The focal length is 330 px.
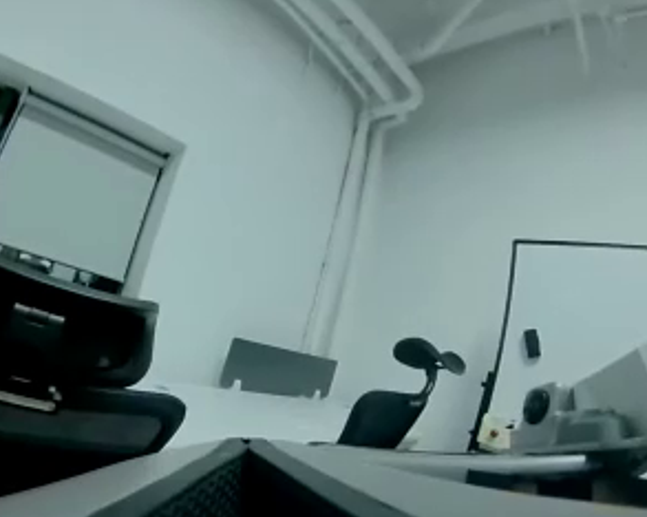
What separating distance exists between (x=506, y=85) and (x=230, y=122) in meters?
1.795

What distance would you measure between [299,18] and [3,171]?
165.0cm

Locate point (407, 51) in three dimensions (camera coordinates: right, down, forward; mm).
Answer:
(602, -1356, 2087)

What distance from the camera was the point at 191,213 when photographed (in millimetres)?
1348

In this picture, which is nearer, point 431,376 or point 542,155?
point 431,376

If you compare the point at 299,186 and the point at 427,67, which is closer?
the point at 299,186

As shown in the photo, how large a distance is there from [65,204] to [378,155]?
1.969 metres

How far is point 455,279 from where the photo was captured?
1.829 metres

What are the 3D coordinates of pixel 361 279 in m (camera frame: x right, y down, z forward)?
(0.239, 0.132, 2.151)

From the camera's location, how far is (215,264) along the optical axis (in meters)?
1.444

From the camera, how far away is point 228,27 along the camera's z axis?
150.0 centimetres

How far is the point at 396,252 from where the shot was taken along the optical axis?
208.1cm

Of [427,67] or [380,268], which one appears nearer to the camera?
[380,268]

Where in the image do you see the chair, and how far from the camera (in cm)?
[12,372], 26.0 cm

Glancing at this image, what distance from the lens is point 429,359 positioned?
110.0 centimetres

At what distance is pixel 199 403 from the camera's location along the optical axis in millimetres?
1068

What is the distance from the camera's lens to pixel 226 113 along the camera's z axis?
1491 mm

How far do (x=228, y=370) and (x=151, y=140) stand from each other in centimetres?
108.6
